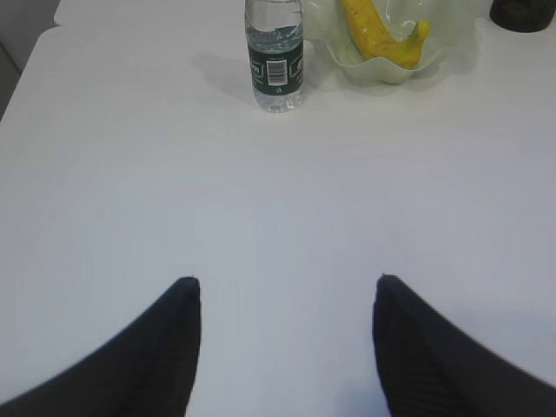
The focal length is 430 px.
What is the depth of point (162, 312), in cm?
9.6
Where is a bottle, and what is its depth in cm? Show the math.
Pixel: (273, 21)
Opposite edges: (249, 56), (302, 56)
Size in pixels = 302 - 249 = 53 px
Real size: about 5.5 cm
Depth = focal length * real size / size in pixels = 430 * 5.5 / 53 = 44.6 cm
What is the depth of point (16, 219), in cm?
41.5
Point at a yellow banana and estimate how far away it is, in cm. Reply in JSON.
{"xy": [373, 39], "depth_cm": 51.2}
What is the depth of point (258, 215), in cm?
39.9
